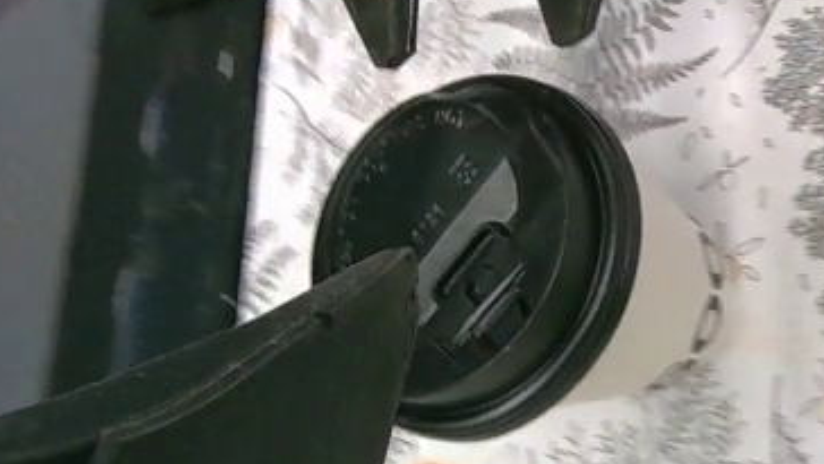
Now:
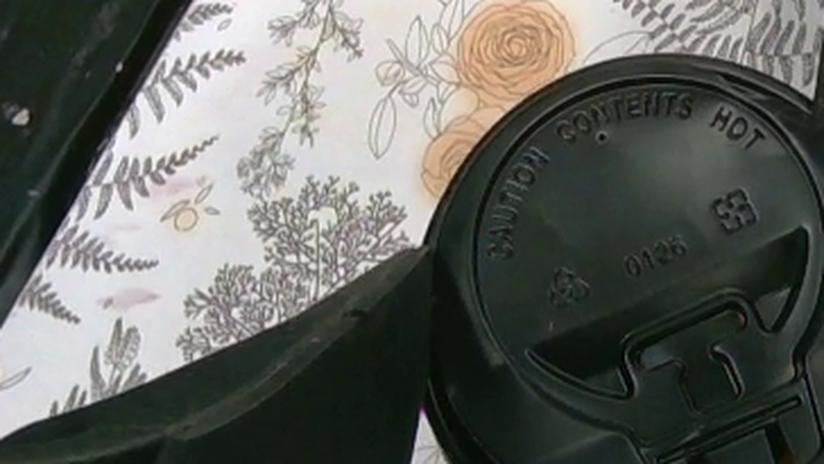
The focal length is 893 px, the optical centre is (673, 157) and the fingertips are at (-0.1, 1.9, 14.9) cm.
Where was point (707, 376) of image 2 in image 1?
[481, 282]
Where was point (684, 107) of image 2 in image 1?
[421, 122]
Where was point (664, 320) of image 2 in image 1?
[450, 260]
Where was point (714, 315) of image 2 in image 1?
[480, 242]
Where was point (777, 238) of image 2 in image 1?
[496, 174]
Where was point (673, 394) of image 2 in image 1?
[461, 303]
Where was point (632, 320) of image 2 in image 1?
[431, 269]
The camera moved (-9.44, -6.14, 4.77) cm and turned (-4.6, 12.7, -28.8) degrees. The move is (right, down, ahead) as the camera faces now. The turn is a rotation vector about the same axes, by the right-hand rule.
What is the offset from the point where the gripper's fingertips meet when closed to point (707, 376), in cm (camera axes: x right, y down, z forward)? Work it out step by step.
Same point in image 1: (481, 282)
Lens distortion: small
Corrected for the turn = (481, 282) rotated by (4.6, -12.7, 28.8) degrees = (247, 52)
Disparity in x = 247 − 707 = -460 px
Pixels from centre = 247 − 673 = -426 px
Depth = (focal length × move right − pixels from centre × move ahead) ÷ disparity = (893 × (-9.44) − (-426) × 4.77) ÷ (-460) = (-8429.92 − (-2032.02)) ÷ (-460) = -6397.9 ÷ (-460) = 13.9 cm
Right of the camera = (x − centre x) × depth ÷ focal length = (707 − 673) × 13.9 ÷ 893 = 0.5 cm
Down from the camera = (y − centre y) × depth ÷ focal length = (376 − 157) × 13.9 ÷ 893 = 3.4 cm
From the fingertips = (right, down, depth) − fingertips = (0.5, 3.4, 13.9) − (-0.1, 1.9, 14.9) = (0.6, 1.5, -1.0) cm
Between the fingers? yes
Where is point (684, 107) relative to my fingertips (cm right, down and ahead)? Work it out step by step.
Same point in image 1: (421, 122)
Lens distortion: small
Corrected for the turn = (421, 122) rotated by (4.6, -12.7, 28.8) degrees = (267, -135)
Disparity in x = 267 − 684 = -417 px
Pixels from centre = 267 − 673 = -406 px
Depth = (focal length × move right − pixels from centre × move ahead) ÷ disparity = (893 × (-9.44) − (-406) × 4.77) ÷ (-417) = (-8429.92 − (-1936.62)) ÷ (-417) = -6493.3 ÷ (-417) = 15.6 cm
Right of the camera = (x − centre x) × depth ÷ focal length = (684 − 673) × 15.6 ÷ 893 = 0.2 cm
Down from the camera = (y − centre y) × depth ÷ focal length = (107 − 157) × 15.6 ÷ 893 = -0.9 cm
From the fingertips = (right, down, depth) − fingertips = (0.2, -0.9, 15.6) − (-0.1, 1.9, 14.9) = (0.3, -2.8, 0.7) cm
Between the fingers? no
